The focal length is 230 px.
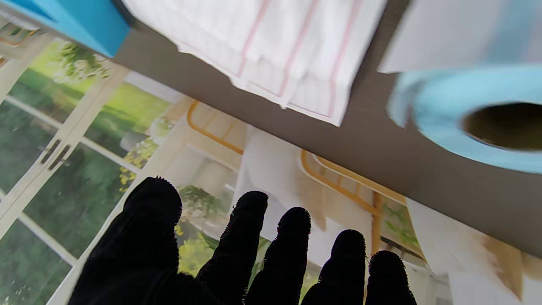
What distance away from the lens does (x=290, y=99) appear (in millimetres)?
307

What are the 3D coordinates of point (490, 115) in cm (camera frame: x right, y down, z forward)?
(11.4, -2.4, 11.6)

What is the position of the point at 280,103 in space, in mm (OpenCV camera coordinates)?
(22, -84, 337)

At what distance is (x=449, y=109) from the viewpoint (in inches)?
4.29

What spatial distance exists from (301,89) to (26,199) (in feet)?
2.09

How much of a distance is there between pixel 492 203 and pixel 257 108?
37.5 centimetres

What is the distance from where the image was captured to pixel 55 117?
0.56 meters

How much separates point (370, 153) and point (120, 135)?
0.53 m

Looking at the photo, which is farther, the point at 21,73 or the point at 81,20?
the point at 21,73

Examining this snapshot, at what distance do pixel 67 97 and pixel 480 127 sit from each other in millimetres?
775

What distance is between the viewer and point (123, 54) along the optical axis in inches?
19.74

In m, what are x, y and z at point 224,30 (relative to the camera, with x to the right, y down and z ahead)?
(-0.038, -0.125, 0.218)

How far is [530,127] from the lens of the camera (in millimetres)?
107

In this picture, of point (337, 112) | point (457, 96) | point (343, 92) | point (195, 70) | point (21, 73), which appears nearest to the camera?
point (457, 96)

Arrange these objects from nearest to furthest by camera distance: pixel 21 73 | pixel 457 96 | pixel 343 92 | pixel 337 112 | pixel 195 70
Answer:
pixel 457 96 < pixel 343 92 < pixel 337 112 < pixel 195 70 < pixel 21 73

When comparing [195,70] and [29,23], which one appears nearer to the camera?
[195,70]

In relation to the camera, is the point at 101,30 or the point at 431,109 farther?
the point at 101,30

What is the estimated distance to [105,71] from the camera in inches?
23.06

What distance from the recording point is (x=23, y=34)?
2.131 ft

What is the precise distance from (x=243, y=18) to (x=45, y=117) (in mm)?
635

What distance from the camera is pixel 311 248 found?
45.1 centimetres

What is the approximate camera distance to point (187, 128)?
20.55 inches

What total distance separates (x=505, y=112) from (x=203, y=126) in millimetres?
484
